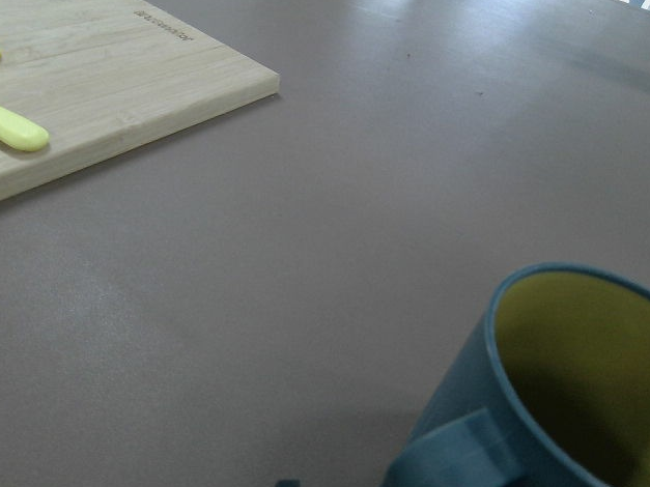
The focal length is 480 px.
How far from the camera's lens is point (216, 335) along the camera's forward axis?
0.741 ft

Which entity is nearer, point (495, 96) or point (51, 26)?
point (51, 26)

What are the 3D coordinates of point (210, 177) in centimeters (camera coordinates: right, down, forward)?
(-7.3, -4.2, 31.0)

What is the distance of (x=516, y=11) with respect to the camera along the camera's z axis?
0.77 m

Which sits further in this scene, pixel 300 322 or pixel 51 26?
pixel 51 26

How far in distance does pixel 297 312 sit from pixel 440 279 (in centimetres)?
9.1

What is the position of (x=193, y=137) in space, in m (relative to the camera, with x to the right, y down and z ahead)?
(-0.093, -0.075, 0.340)

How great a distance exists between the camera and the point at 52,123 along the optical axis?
29.2 centimetres

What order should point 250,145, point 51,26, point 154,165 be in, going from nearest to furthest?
point 154,165 < point 250,145 < point 51,26

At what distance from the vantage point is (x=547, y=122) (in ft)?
1.56

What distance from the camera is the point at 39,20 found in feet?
1.28

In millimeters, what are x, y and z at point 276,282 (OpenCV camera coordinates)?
(-26, 21, 256)

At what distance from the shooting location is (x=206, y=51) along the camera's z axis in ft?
1.34

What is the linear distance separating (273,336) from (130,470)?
8.2 centimetres

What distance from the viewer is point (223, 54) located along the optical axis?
1.342ft

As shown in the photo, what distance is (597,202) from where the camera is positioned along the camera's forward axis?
1.258ft

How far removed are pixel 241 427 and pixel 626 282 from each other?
0.15 m

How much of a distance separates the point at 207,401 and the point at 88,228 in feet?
0.40

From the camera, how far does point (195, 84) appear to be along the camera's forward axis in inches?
14.26

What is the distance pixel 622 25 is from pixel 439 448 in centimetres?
98.5

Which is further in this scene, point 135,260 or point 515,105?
point 515,105

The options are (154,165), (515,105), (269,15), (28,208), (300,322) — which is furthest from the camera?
(269,15)

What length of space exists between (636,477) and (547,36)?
69.2cm
